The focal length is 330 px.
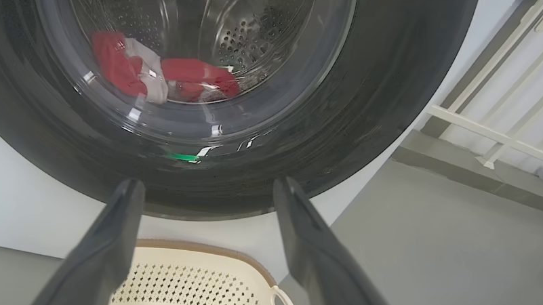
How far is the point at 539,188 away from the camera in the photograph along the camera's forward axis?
62.99 inches

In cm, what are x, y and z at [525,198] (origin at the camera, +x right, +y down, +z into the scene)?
(105.4, 19.7, 157.0)

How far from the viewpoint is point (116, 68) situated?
370mm

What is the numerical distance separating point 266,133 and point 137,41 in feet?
0.626

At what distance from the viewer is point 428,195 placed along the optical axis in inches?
57.30

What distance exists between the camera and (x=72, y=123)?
34.3 centimetres

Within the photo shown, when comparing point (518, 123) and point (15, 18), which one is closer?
point (15, 18)

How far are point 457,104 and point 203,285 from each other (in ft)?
4.169

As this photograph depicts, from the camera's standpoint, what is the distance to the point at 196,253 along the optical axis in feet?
1.672

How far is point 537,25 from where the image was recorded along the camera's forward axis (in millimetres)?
1299

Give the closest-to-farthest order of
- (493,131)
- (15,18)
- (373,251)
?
1. (15,18)
2. (373,251)
3. (493,131)

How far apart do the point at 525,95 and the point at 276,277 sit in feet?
4.441

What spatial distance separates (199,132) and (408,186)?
3.968ft

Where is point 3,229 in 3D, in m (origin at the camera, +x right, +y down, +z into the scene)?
(-0.381, 0.111, 0.408)

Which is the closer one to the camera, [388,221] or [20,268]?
[20,268]

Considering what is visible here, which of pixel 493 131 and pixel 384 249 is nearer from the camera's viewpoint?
pixel 384 249

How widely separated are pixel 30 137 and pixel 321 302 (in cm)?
35.6

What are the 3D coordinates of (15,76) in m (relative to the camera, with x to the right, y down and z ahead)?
(-0.254, -0.077, 0.289)

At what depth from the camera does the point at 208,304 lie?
1.864 feet

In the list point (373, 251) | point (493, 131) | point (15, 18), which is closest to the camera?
point (15, 18)

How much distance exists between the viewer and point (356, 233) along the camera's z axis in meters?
1.015

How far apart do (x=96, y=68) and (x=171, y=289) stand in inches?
15.04

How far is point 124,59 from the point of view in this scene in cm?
37.2
